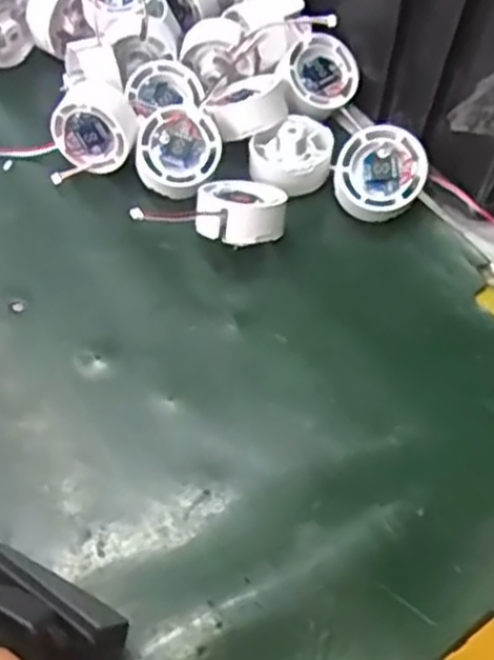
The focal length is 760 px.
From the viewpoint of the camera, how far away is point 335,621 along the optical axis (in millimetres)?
352

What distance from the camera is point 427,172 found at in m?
0.500

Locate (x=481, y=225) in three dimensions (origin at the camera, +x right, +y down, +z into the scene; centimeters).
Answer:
(14.8, -6.5, 51.3)

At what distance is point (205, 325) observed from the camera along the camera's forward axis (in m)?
0.456

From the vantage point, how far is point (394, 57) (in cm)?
51.8

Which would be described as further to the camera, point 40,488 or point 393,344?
point 393,344

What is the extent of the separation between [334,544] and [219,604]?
6.6 cm

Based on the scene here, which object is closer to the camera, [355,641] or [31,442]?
[355,641]

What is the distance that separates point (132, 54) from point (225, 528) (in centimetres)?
35.6

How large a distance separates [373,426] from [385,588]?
3.54 inches

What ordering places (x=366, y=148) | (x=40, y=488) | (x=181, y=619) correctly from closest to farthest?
(x=181, y=619) < (x=40, y=488) < (x=366, y=148)

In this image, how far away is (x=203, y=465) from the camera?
1.292 feet

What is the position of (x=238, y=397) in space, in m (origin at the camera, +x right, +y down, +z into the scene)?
(-0.005, 0.038, 0.425)

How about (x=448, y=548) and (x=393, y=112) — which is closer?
(x=448, y=548)

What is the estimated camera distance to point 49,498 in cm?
37.9

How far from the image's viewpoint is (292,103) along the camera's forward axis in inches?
21.42

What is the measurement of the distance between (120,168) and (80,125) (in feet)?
0.127

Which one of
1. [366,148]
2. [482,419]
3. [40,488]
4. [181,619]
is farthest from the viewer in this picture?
[366,148]

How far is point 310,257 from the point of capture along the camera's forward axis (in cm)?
50.3

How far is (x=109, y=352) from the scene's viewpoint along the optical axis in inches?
17.15

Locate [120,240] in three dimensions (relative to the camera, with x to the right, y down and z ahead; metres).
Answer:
(-0.085, -0.059, 0.506)

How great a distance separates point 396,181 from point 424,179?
16mm

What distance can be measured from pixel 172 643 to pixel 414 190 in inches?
12.35
